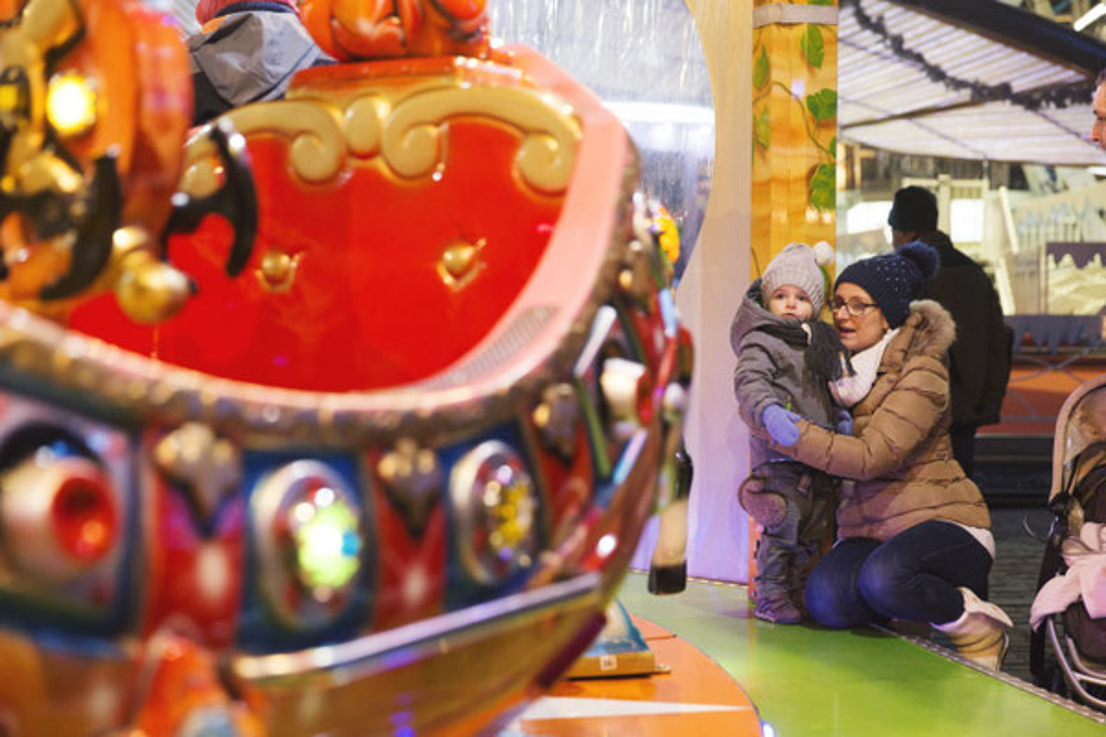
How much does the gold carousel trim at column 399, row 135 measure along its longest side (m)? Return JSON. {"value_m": 0.58}
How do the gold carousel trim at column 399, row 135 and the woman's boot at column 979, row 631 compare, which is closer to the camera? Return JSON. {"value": "gold carousel trim"}
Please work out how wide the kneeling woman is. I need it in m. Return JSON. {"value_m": 0.48}
